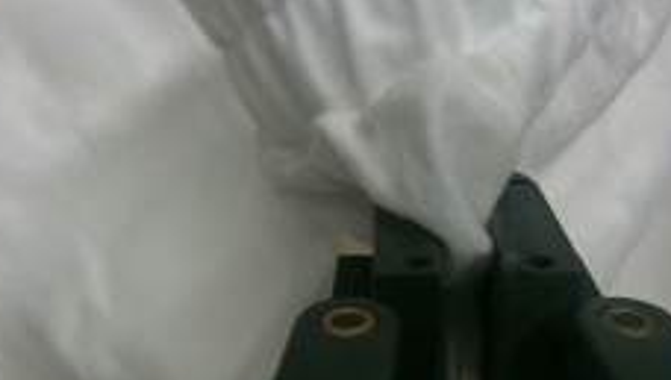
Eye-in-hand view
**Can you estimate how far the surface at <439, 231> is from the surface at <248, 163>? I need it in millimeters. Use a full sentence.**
distance from the surface at <248, 163> to the surface at <439, 231> is roughly 149 millimeters

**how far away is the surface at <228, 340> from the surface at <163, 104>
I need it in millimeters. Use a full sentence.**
Measured point to point, the surface at <163, 104> and the surface at <228, 340> are 93 millimeters apart.

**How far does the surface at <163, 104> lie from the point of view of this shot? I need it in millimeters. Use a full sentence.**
From the viewpoint of this photo, the surface at <163, 104> is 242 millimeters away.

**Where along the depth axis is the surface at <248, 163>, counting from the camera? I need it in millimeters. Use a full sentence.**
The distance from the camera to the surface at <248, 163> comes out to 232 millimeters.

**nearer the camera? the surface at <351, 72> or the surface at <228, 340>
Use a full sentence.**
In the comparison between the surface at <351, 72> and the surface at <228, 340>, the closer to the camera is the surface at <351, 72>.

